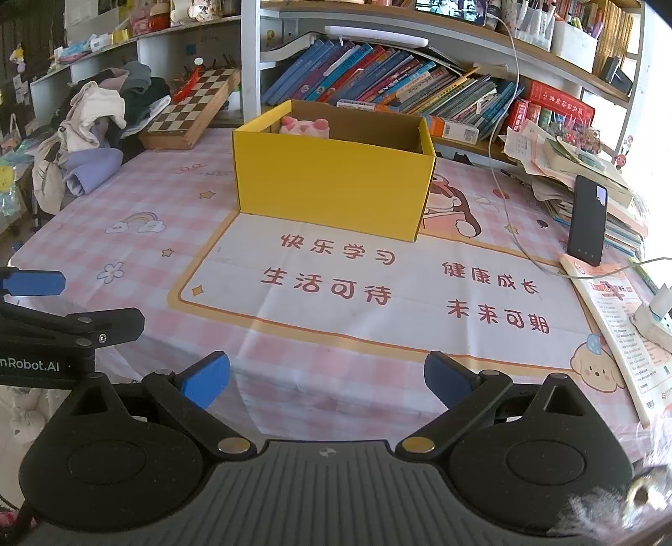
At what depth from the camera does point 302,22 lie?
699mm

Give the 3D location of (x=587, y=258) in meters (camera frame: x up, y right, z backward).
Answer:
(0.036, 0.433, -0.384)

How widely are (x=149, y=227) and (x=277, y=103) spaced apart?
20.66 inches

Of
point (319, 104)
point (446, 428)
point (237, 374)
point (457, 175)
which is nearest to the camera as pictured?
point (446, 428)

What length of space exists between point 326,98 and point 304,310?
618mm

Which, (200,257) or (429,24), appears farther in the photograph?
(429,24)

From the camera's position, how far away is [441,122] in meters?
0.611

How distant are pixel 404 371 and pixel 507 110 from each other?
0.701 m

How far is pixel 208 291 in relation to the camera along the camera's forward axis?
1.001 ft

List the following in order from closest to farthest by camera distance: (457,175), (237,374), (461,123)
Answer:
1. (237,374)
2. (457,175)
3. (461,123)

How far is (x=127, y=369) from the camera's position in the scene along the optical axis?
0.290 m

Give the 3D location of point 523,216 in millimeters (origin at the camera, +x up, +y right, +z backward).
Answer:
(112, 353, -472)

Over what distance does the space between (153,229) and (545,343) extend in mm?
503

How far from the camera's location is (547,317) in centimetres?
30.3

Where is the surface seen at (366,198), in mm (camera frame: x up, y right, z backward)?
(94, 47, -355)

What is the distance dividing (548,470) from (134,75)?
3.099 ft

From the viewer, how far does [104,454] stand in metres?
0.044

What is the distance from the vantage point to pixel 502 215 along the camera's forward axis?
0.467 m

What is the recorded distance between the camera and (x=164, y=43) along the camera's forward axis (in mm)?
695

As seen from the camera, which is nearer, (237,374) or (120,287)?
(237,374)

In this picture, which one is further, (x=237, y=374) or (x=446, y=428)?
(x=237, y=374)

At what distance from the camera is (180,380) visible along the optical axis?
90 millimetres

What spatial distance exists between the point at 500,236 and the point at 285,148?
330 mm
